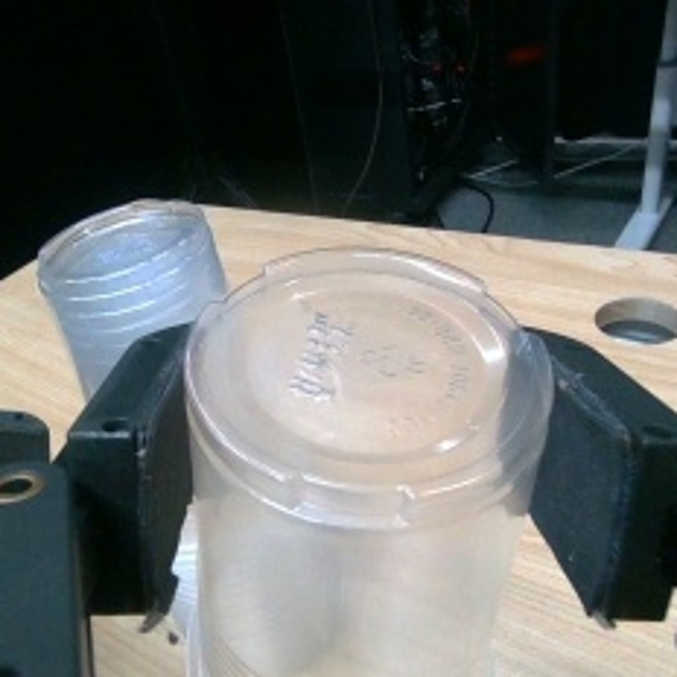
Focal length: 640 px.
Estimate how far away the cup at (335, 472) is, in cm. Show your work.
Physical size ≈ 4.5 cm
Endpoints: (194, 472), (535, 472)
Apparent size = 535 - 194 = 341 px
Distance = focal length · physical size / apparent size = 640 · 4.5 / 341 = 8.4 cm
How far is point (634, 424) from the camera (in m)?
0.072
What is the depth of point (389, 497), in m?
0.075
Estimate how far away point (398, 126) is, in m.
1.576
